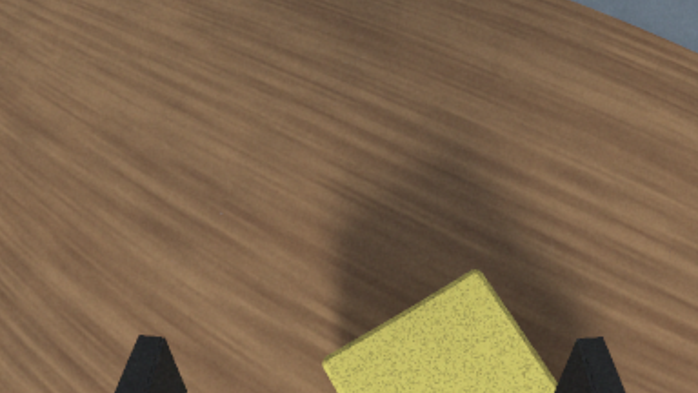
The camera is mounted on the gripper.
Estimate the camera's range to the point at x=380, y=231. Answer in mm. Looks like 238mm.
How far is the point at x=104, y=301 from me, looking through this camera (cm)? The point at x=104, y=301 sits about 24.2cm away.
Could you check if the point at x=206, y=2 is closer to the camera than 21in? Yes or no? Yes
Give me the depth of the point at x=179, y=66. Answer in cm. Roughly 29.5cm.
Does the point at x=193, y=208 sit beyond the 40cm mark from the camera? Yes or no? No
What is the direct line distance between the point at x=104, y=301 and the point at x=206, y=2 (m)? Just about 0.177m.
